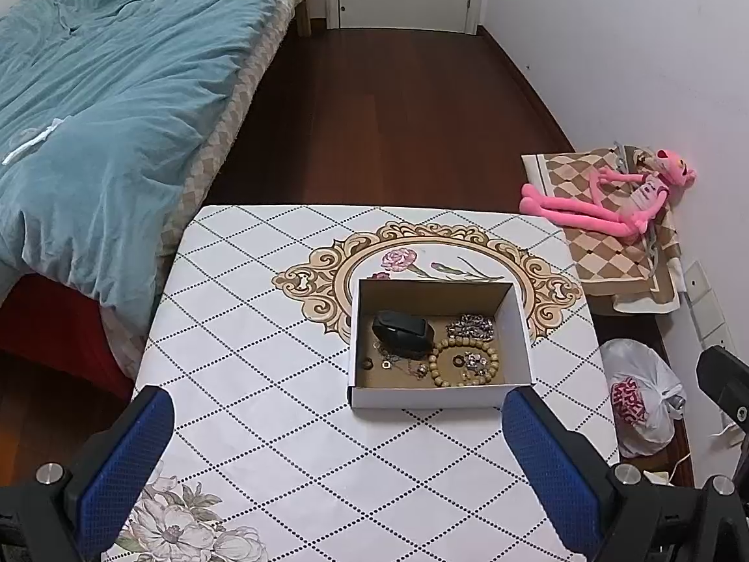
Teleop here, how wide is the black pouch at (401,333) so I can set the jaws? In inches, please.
2.6 inches.
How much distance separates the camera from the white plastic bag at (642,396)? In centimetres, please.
61.5 centimetres.
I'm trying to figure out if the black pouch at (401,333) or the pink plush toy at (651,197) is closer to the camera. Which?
The black pouch.
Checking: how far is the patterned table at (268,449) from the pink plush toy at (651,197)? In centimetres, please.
95.5 centimetres.
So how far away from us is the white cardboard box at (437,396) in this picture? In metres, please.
0.358 metres.
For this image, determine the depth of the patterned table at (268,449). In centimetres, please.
38.0 centimetres.
